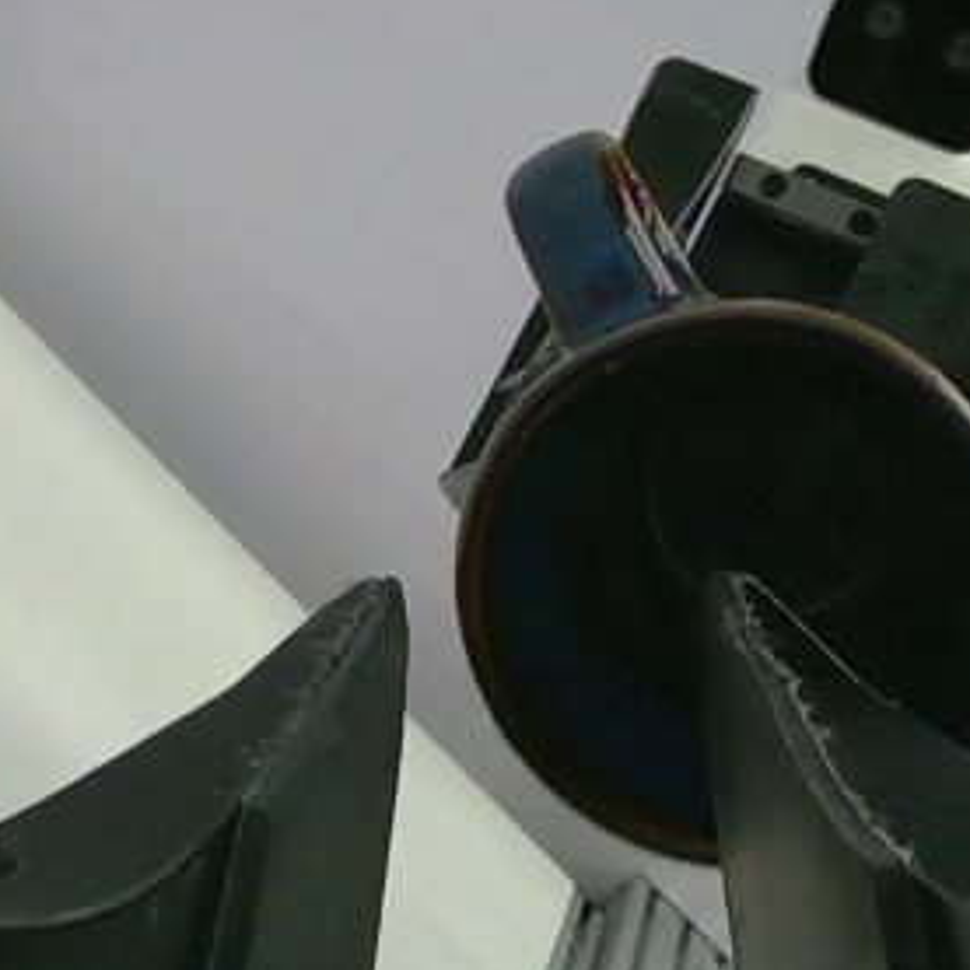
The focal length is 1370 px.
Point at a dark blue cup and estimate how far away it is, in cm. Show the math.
Location: (705, 432)
Endpoints: (537, 767), (849, 319)
Span in pixels = sqrt((849 - 537)**2 + (767 - 319)**2) = 546 px
Real span ~ 6.0 cm
Depth = focal length * real span / span in pixels = 1370 * 6.0 / 546 = 15.1 cm
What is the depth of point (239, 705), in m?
0.10
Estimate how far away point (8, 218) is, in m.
0.87
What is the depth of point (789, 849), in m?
0.10
